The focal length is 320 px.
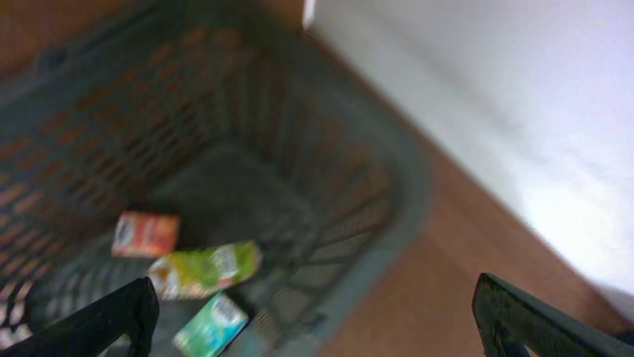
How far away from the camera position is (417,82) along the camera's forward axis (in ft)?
1.828

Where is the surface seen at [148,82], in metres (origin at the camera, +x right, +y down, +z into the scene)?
(-0.174, -0.099, 0.326)

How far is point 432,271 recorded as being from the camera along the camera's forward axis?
0.524 m

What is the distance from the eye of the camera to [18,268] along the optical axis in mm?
367

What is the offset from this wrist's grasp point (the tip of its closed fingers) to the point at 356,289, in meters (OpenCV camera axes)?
(0.028, 0.045, 0.137)

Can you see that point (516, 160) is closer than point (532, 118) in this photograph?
No

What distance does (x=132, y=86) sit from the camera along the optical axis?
31.4 centimetres

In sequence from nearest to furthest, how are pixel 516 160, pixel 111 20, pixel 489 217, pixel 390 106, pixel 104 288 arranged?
pixel 111 20
pixel 104 288
pixel 516 160
pixel 489 217
pixel 390 106

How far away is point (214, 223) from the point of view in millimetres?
464

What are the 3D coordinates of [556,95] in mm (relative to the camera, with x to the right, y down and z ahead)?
(300, -106, 403)

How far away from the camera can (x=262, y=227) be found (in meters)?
0.472

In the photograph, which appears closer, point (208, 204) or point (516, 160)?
point (208, 204)

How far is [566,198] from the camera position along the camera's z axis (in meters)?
0.489

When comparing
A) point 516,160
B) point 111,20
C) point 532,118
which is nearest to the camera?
point 111,20

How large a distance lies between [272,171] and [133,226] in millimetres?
205

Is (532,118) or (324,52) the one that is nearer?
(532,118)

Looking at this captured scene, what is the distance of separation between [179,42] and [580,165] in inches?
20.65

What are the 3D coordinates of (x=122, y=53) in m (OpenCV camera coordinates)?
(-0.173, -0.111, 0.280)

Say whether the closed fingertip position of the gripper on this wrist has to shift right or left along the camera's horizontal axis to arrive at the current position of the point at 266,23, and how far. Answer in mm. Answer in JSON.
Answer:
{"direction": "left", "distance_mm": 48}

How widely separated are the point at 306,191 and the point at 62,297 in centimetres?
34.5

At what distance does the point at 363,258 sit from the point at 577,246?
1.619 feet

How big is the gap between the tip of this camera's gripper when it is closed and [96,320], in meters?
0.055

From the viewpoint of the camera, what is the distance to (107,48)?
265mm

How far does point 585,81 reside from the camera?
36.9 cm

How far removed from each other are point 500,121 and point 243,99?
0.383 meters

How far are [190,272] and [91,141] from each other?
18.7 centimetres

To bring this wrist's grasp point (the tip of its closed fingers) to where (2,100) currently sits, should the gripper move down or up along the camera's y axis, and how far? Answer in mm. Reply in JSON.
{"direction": "up", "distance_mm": 92}
